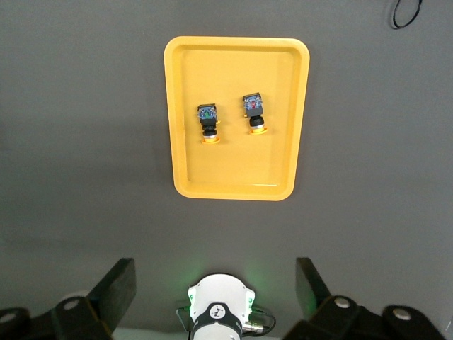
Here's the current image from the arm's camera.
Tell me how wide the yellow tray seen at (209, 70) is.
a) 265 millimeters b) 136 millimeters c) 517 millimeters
a) 265 millimeters
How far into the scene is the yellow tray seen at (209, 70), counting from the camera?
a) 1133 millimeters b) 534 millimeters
b) 534 millimeters
